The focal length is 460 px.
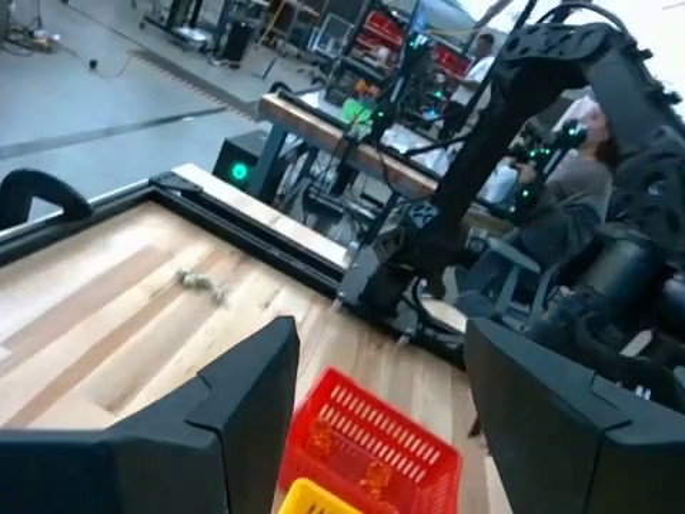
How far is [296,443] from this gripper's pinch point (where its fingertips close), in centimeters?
33.1

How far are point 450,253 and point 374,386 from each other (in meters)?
0.203

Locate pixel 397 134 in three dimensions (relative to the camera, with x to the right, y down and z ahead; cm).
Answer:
(24.3, -54.0, 204.8)

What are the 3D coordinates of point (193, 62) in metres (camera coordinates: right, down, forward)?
(-1.694, -2.213, 5.248)

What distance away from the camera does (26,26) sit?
3.651 m

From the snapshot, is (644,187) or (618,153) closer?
(644,187)

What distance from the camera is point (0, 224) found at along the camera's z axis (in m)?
0.535

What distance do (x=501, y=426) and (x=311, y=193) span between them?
268.2 cm

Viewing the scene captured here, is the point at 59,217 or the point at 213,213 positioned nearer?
the point at 59,217

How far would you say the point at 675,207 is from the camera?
0.323 m

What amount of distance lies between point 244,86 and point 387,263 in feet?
17.185

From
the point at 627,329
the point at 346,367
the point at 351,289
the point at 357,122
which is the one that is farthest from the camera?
the point at 357,122

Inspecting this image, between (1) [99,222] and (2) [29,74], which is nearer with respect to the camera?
(1) [99,222]

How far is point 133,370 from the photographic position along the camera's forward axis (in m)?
0.417

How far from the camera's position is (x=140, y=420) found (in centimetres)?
6.0

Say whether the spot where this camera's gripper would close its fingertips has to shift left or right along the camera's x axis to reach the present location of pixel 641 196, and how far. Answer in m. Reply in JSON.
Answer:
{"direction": "right", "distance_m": 0.214}

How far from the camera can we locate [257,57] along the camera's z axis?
587.6cm

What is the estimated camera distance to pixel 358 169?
5.482ft

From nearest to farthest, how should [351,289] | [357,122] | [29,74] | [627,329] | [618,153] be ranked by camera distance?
[627,329] → [618,153] → [351,289] → [357,122] → [29,74]

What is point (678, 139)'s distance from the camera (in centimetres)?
35.1

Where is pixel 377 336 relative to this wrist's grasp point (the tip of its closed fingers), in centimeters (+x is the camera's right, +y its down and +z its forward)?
(3.8, 9.2, 54.2)

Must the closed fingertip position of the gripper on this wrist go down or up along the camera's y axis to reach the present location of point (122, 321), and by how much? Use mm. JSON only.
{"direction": "down", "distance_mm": 45}

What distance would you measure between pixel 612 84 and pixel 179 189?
574 mm

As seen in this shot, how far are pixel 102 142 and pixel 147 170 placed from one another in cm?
34.9

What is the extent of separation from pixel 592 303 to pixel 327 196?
2.487 m

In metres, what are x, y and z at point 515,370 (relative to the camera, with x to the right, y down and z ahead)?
(0.030, 0.020, 0.080)

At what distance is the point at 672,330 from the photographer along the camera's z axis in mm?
313
